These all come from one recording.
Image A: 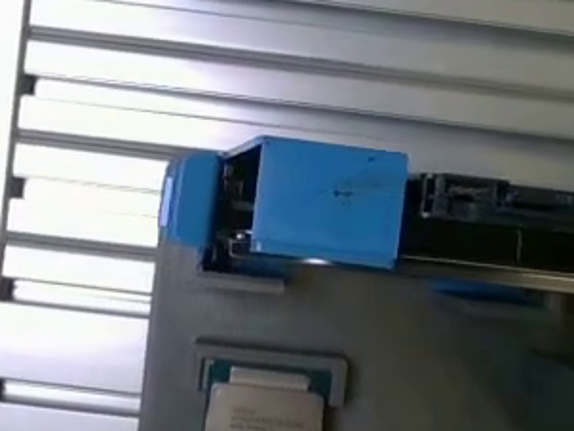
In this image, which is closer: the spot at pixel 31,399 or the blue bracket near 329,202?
The blue bracket near 329,202

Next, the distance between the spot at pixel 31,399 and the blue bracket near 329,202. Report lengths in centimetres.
20.0 centimeters

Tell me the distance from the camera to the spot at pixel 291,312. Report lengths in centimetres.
27.8 centimeters

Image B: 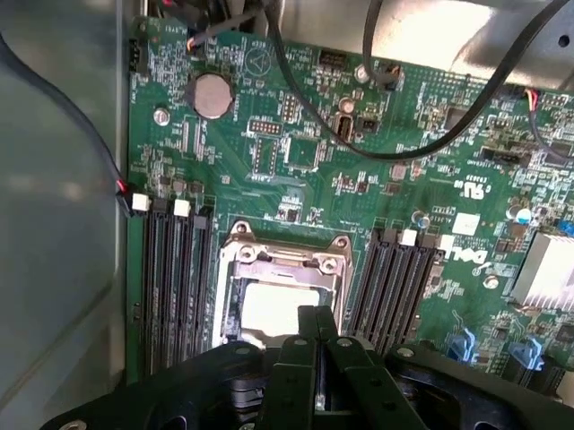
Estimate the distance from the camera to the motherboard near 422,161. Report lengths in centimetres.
18.5 centimeters

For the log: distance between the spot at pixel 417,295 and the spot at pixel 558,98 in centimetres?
12.6 centimeters

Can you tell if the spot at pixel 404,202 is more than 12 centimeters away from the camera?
Yes

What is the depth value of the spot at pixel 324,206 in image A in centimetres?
12.8 centimeters

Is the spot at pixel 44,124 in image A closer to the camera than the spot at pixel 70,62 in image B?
No

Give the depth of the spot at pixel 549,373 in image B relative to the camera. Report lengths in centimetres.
22.4 centimeters

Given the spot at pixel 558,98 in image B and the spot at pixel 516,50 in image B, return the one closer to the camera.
The spot at pixel 516,50 in image B

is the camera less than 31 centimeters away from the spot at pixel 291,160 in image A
Yes

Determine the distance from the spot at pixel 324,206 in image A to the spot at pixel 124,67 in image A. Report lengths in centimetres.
17.9 centimeters

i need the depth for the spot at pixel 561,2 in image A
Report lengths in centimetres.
29.4 centimeters

